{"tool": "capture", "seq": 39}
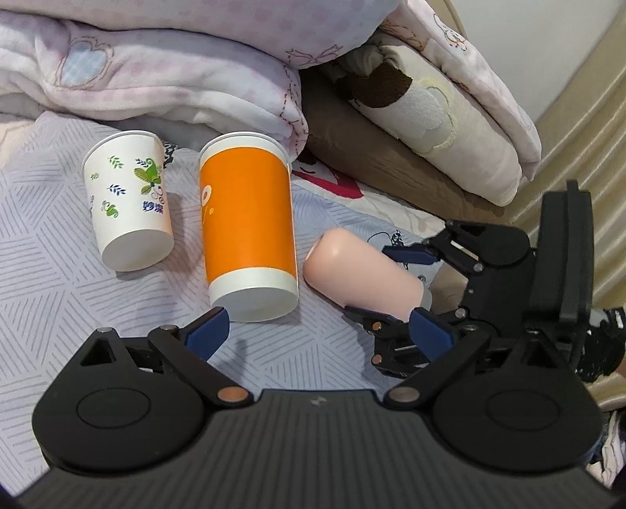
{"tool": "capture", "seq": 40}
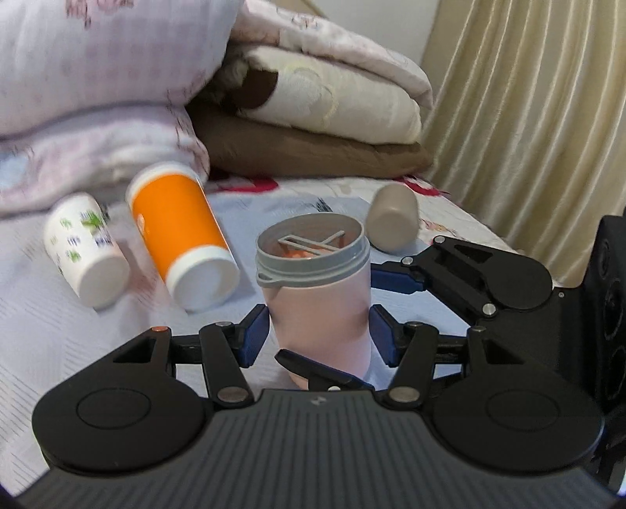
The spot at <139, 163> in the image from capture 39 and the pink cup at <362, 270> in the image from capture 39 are 18.9 centimeters apart.
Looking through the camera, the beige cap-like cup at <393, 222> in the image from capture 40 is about 37.0 centimeters away.
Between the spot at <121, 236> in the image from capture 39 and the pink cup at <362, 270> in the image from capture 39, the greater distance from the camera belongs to the pink cup at <362, 270> in the image from capture 39.
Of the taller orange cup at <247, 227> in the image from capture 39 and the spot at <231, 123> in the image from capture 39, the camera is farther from the spot at <231, 123> in the image from capture 39.
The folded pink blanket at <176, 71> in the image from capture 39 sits 22.1 centimeters from the camera.
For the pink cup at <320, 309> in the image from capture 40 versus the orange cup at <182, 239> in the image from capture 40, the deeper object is the orange cup.
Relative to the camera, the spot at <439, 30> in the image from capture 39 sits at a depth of 34.2 centimeters.
